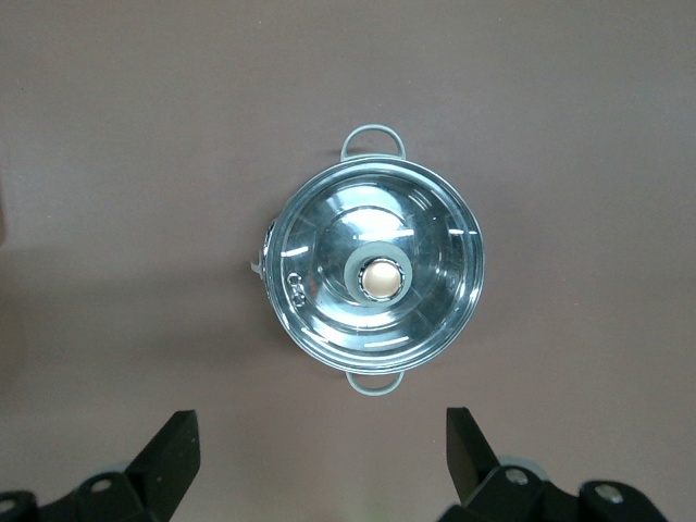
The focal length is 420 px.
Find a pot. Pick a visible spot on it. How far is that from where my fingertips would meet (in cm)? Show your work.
Where the fingertips would meet: pixel (323, 415), depth ≈ 16.4 cm
Pot: pixel (373, 277), depth ≈ 40.8 cm
Ahead = object depth - fingertip depth = 40.8 - 16.4 = 24.4 cm
Right of the fingertips ≈ 3.3 cm
Down from the fingertips ≈ -4.5 cm
Straight-line distance = sqrt(ahead^2 + right^2 + down^2) = sqrt(24.4^2 + 3.3^2 + (-4.5)^2) = 25.0 cm
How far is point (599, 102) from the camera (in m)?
0.577
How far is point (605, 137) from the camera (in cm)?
58.4
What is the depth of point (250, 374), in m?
0.608
